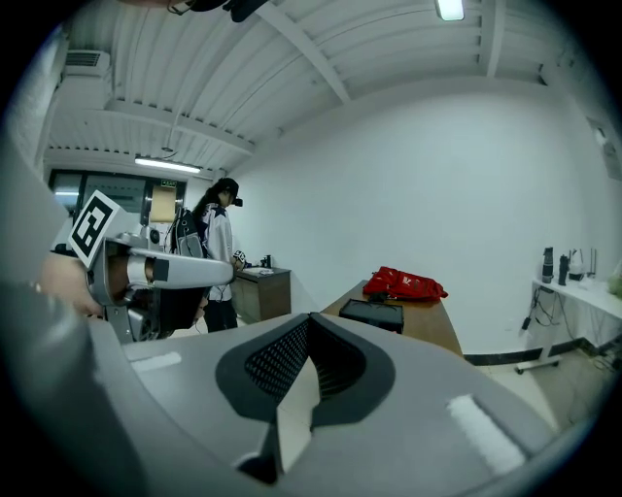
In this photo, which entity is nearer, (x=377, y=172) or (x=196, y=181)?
(x=377, y=172)

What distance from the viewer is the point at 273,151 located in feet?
6.62

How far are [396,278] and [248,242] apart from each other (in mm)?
2234

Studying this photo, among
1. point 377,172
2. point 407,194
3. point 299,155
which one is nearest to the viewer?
point 407,194

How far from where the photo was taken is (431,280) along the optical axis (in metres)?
0.83

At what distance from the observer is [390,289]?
82.5 centimetres

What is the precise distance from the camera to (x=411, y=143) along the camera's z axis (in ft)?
3.20

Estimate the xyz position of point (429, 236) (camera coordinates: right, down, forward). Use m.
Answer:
(0.908, -0.073, 0.963)

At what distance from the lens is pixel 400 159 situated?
1.05 m

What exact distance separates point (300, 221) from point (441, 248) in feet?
4.62

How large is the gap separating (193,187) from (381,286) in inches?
169.53

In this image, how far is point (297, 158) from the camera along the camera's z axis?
1726 mm

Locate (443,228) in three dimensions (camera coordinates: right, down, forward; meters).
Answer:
(1.000, -0.130, 0.893)

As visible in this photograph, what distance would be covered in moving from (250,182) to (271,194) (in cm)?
73.6

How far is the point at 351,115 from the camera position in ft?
4.20

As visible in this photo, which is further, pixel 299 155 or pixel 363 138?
pixel 299 155

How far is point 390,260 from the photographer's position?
1150 mm

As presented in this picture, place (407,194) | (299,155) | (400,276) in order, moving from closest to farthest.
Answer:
(400,276), (407,194), (299,155)

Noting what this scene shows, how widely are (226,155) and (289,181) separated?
6.416 ft

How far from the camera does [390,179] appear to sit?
112.1 cm

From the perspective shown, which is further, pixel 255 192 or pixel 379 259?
pixel 255 192

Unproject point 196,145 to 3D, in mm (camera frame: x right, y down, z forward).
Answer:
(-2160, -1894, 2011)

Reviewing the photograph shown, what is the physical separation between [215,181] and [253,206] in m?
1.94
